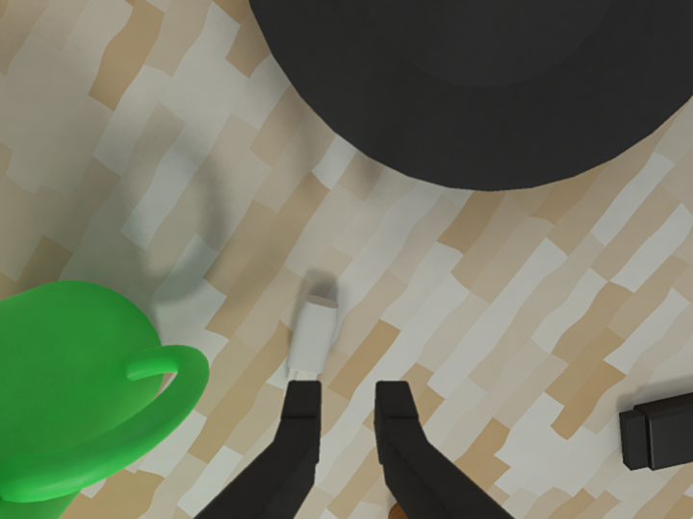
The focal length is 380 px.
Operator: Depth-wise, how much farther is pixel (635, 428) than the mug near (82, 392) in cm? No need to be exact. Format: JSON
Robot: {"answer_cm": 6}
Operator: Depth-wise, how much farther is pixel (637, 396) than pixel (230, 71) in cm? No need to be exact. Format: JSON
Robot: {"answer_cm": 4}
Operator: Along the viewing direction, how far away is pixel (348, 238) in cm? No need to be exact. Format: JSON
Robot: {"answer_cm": 16}
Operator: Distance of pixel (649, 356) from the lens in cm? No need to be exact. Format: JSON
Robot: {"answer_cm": 18}
